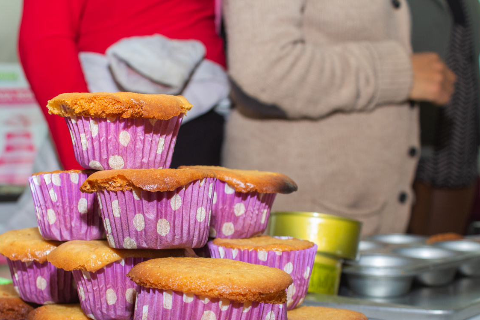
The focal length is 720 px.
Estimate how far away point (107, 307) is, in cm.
37.8
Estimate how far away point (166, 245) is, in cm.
37.3
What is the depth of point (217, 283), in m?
0.337
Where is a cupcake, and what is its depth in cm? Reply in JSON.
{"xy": [209, 307], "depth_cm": 34.0}
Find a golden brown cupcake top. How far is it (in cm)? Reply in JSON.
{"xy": [214, 279], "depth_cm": 33.9}
